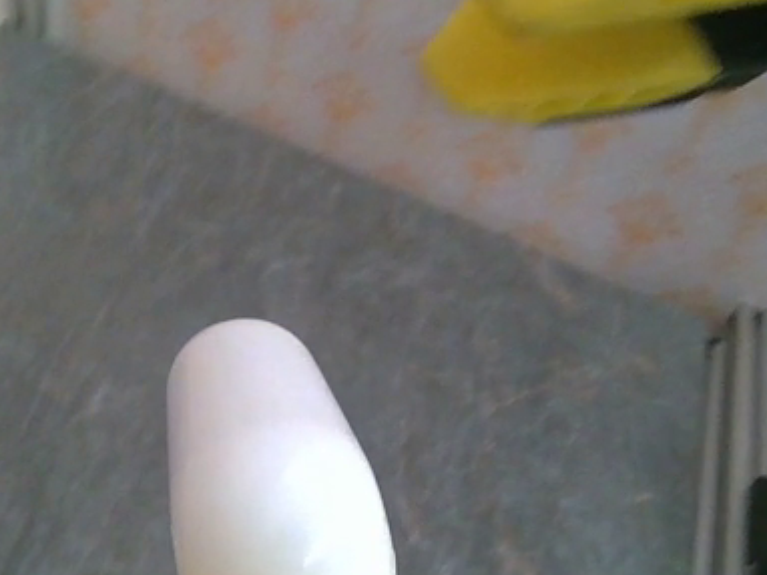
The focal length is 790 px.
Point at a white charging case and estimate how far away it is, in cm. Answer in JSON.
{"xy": [274, 525], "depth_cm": 7.1}
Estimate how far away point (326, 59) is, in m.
0.705
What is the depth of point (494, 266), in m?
0.629
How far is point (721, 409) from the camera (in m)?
0.561
